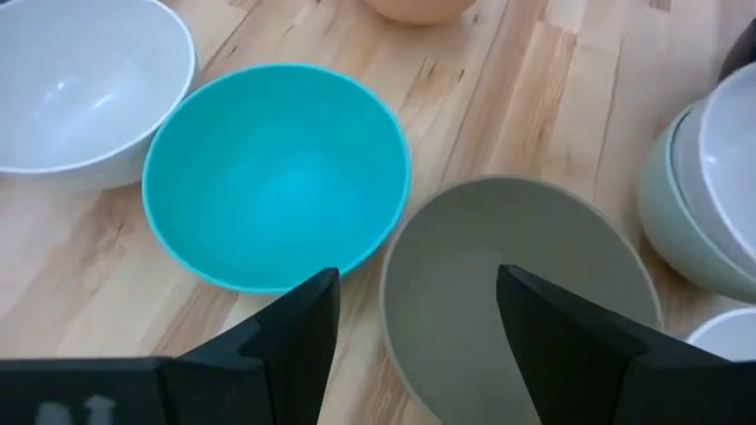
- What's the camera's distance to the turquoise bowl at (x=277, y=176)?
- 28.2 cm
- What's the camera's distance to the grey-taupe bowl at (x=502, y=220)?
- 24.7 cm
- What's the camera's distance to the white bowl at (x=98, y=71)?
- 29.0 cm
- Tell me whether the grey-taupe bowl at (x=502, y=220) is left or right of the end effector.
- right
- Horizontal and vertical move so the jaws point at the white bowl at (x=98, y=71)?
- left 22.8 cm, up 6.1 cm
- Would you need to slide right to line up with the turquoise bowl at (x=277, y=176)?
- no
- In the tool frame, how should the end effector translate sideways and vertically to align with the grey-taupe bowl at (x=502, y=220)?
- right 6.8 cm, down 3.2 cm
